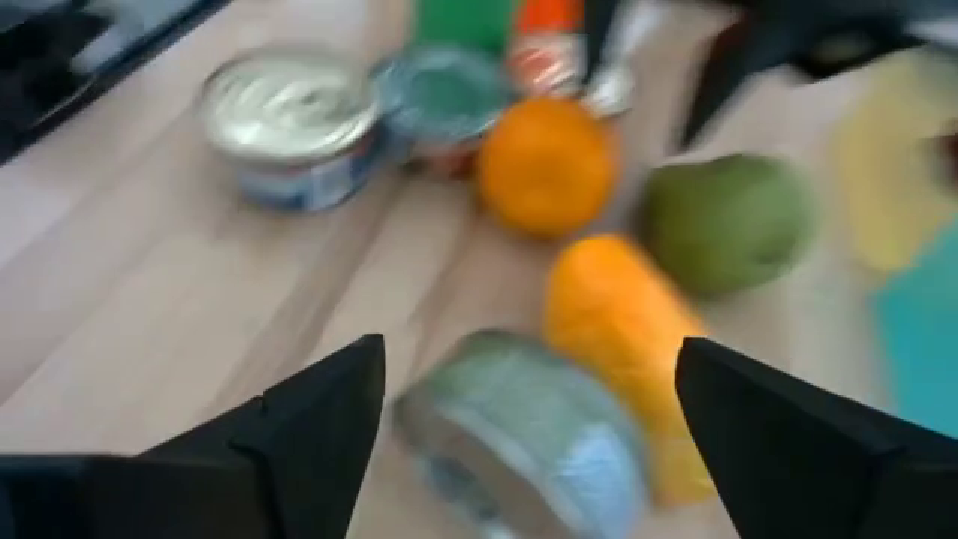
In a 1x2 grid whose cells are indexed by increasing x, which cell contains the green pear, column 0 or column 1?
column 1
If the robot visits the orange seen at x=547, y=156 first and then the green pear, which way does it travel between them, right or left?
right
